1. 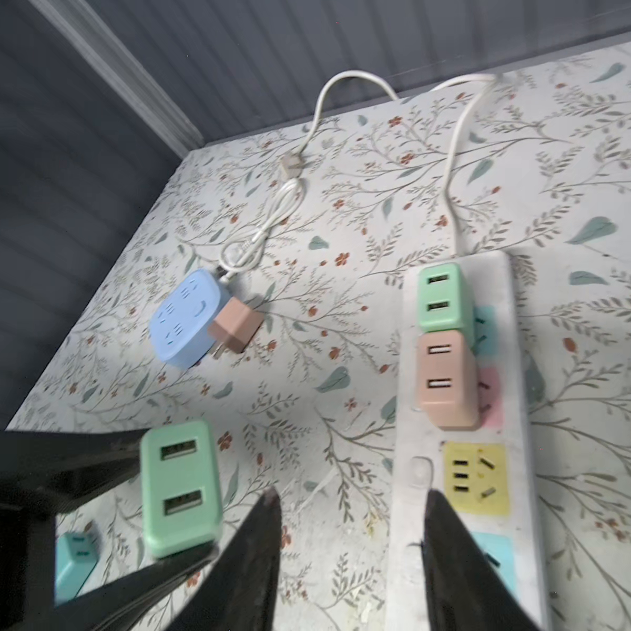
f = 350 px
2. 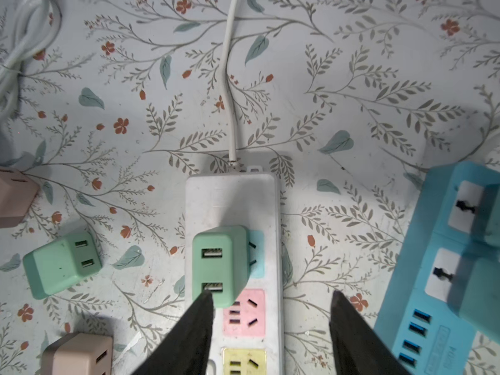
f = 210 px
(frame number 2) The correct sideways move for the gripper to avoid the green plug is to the right.
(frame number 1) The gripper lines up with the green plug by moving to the right.
